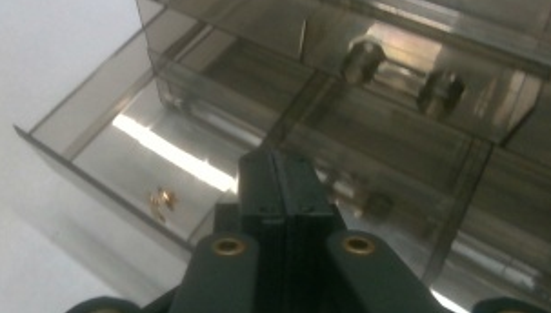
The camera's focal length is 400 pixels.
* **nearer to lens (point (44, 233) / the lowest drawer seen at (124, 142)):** point (44, 233)
